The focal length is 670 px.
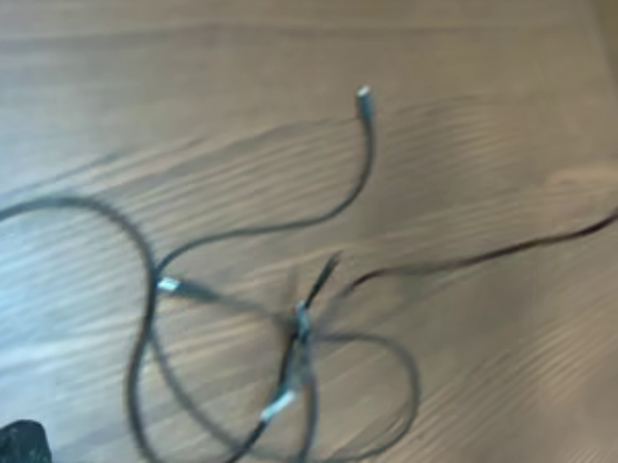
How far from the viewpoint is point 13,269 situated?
479 mm

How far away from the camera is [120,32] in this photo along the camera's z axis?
21.93 inches

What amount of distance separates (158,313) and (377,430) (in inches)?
9.04

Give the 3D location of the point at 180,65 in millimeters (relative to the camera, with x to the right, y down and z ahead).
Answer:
(-106, -140, 581)

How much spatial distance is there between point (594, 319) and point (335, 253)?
15.90 inches

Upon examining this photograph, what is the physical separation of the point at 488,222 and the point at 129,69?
1.367 feet

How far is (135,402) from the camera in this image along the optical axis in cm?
50.2

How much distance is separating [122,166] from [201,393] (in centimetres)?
18.5

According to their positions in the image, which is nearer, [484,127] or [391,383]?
[391,383]

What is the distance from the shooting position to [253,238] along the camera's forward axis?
58.3 cm

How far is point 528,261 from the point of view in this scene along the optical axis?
0.775 m

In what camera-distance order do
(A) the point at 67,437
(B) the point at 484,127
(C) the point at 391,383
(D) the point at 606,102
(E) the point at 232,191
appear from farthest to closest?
(D) the point at 606,102, (B) the point at 484,127, (C) the point at 391,383, (E) the point at 232,191, (A) the point at 67,437

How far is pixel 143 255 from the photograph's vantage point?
1.735ft

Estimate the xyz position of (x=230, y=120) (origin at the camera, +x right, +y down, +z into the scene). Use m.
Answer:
(-0.066, -0.096, 0.594)

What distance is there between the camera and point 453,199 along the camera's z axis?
28.61 inches

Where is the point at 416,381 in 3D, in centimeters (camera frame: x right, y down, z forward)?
(10.6, 14.6, 64.7)

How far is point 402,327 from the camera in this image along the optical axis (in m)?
0.651

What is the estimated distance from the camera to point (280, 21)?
0.647 metres

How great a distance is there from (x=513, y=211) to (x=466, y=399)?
0.236 metres

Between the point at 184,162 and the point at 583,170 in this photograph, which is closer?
the point at 184,162

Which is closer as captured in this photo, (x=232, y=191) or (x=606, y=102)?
(x=232, y=191)

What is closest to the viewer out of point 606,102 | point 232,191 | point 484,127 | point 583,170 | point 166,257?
point 166,257

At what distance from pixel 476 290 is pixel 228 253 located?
11.56 inches
